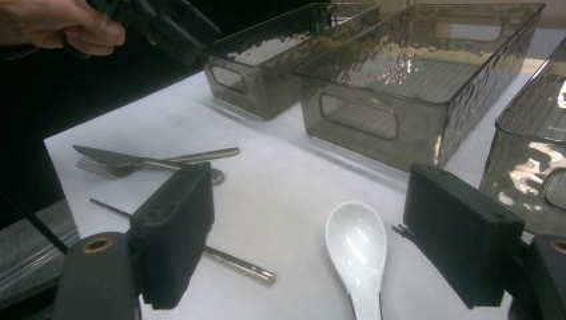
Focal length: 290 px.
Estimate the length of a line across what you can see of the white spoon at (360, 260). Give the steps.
Actual size ≈ 3.5 cm
Edges: (331, 260), (385, 260)
Size in pixels = 385 − 331 = 54 px
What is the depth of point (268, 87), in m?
0.36
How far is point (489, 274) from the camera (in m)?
0.07
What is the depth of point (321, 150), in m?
0.32
